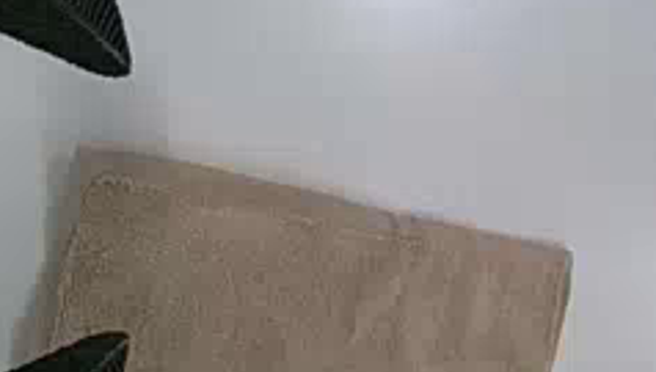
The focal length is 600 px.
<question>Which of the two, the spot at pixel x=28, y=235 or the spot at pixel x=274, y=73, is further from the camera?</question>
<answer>spot at pixel x=274, y=73</answer>
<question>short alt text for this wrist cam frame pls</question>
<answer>Brown cloth on a pale surface, black gripper tips at left</answer>
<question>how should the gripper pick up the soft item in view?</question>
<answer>Pinch it gently at an edge or corner and lift slowly so it doesn't bunch up or slip.</answer>
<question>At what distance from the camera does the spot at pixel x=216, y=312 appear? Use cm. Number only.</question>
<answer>28.1</answer>
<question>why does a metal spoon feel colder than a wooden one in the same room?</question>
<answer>Metal conducts heat away from your hand faster than wood does, even though both are at the same temperature.</answer>
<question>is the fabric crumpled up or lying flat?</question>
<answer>lying flat</answer>
